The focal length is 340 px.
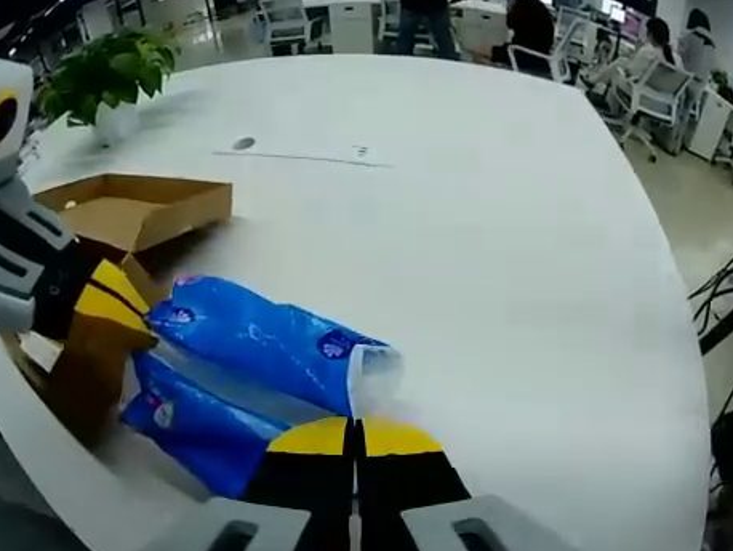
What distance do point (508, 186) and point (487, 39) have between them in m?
2.64

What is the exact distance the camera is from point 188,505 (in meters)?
0.19

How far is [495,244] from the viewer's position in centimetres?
35.2

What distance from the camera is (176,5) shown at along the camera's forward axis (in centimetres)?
380.0

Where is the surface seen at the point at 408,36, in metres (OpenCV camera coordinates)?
(0.368, -1.955, 2.241)

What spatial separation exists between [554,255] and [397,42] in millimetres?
2770

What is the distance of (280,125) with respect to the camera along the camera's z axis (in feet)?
1.84

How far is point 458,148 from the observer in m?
0.48

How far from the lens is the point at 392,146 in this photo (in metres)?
0.49

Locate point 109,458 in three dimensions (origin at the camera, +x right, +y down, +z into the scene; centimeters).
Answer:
(-23.6, 17.3, 21.0)

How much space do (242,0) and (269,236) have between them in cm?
611.2

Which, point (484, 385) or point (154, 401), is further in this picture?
point (484, 385)

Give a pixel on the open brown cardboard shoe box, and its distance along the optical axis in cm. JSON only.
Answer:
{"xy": [135, 212], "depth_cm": 36.8}

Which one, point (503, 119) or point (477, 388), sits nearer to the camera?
point (477, 388)

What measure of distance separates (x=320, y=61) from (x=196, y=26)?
5.62 metres

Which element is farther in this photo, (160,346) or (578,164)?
(578,164)

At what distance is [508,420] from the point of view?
0.23 m

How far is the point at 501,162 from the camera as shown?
454 millimetres
